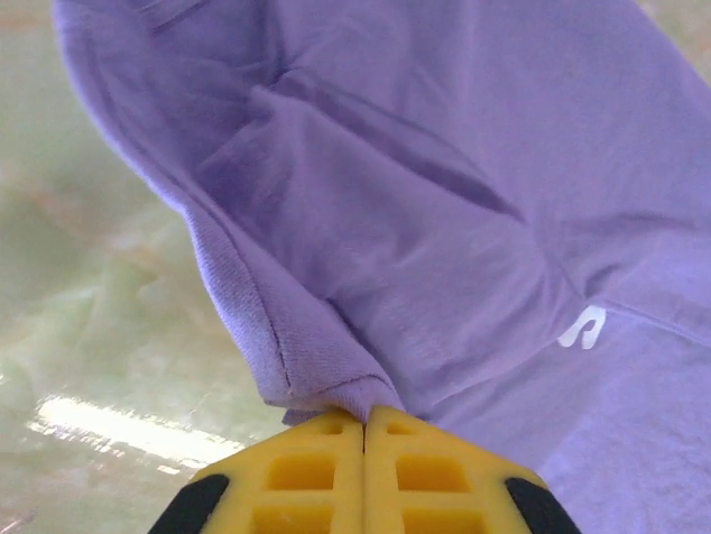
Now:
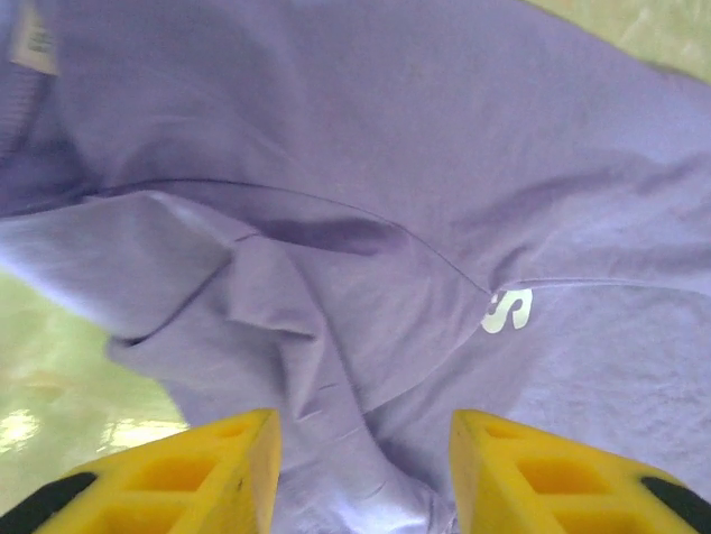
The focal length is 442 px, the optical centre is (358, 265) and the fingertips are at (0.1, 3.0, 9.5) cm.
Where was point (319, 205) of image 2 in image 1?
[460, 164]
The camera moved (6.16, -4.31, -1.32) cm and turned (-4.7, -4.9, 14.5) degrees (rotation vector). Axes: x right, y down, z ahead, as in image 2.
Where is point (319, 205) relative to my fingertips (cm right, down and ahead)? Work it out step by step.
Same point in image 1: (460, 164)
Lens distortion: small
With the camera's turn undone = (460, 164) rotated by (4.7, 4.9, -14.5) degrees = (469, 94)
Shift in x = 469 - 319 = 150 px
Pixels from centre = 469 - 358 = 111 px
Depth = (focal length * move right - pixels from centre * move ahead) / shift = (442 * 6.16 - 111 * (-1.32)) / 150 = (2722.72 - (-146.52)) / 150 = 2869.24 / 150 = 19.1 cm
Right of the camera = (x - centre x) * depth / focal length = (319 - 358) * 19.1 / 442 = -1.7 cm
Down from the camera = (y - centre y) * depth / focal length = (205 - 265) * 19.1 / 442 = -2.6 cm
Offset = (right, down, depth) - fingertips = (-1.7, -2.6, 19.1) - (0.1, 3.0, 9.5) = (-1.8, -5.6, 9.6) cm
Between the fingers? no
